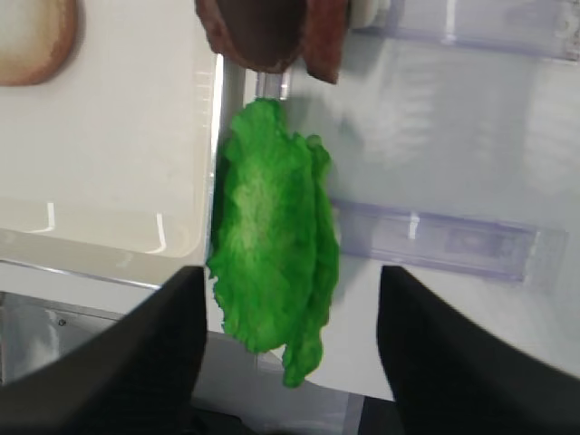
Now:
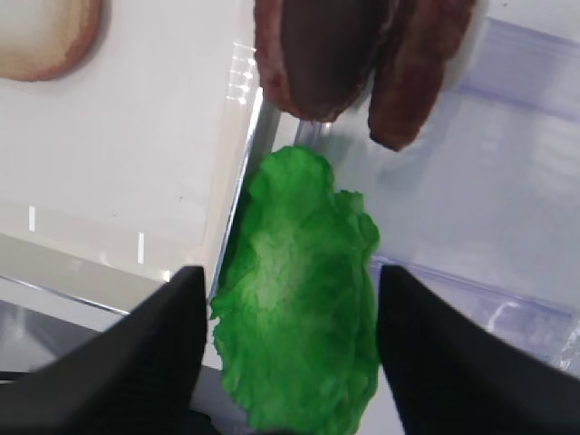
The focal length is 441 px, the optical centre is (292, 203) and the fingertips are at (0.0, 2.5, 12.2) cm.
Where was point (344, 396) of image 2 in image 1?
[313, 289]
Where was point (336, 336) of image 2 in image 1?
[301, 242]
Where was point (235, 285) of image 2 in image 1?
[225, 242]
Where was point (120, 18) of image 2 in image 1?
[94, 19]
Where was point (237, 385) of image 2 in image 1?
[238, 325]
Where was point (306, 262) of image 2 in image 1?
[273, 193]
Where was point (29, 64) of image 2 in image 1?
[21, 69]
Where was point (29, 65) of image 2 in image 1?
[21, 70]
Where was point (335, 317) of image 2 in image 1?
[299, 227]
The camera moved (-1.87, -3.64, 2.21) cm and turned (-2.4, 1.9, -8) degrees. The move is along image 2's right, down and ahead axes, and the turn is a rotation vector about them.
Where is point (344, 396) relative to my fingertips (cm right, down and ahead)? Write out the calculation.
Match in image 1: (313, 289)
Lens distortion: small
Without the rotation = (313, 289) rotated by (2.4, -1.9, 8) degrees = (288, 271)
Disparity in y = 271 − 396 = -125 px
Pixels from centre = 271 − 203 = 68 px
Depth = (focal length × move down − pixels from centre × move ahead) / disparity = (441 × (-3.64) − 68 × 2.21) / (-125) = (-1605.24 − 150.28) / (-125) = -1755.52 / (-125) = 14.0 cm
Right of the camera = (x − centre x) × depth / focal length = (344 − 292) × 14.0 / 441 = 1.7 cm
Down from the camera = (y − centre y) × depth / focal length = (396 − 203) × 14.0 / 441 = 6.1 cm
Offset = (right, down, depth) − fingertips = (1.7, 6.1, 14.0) − (0.0, 2.5, 12.2) = (1.7, 3.6, 1.8) cm
Between the fingers? no
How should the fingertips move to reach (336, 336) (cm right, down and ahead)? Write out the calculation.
Match in image 1: (301, 242)
Lens distortion: small
Without the rotation = (301, 242) rotated by (2.4, -1.9, 8) degrees = (282, 223)
Disparity in y = 223 − 336 = -113 px
Pixels from centre = 223 − 203 = 20 px
Depth = (focal length × move down − pixels from centre × move ahead) / disparity = (441 × (-3.64) − 20 × 2.21) / (-113) = (-1605.24 − 44.2) / (-113) = -1649.44 / (-113) = 14.6 cm
Right of the camera = (x − centre x) × depth / focal length = (336 − 292) × 14.6 / 441 = 1.5 cm
Down from the camera = (y − centre y) × depth / focal length = (336 − 203) × 14.6 / 441 = 4.4 cm
Offset = (right, down, depth) − fingertips = (1.5, 4.4, 14.6) − (0.0, 2.5, 12.2) = (1.5, 1.9, 2.4) cm
Between the fingers? no
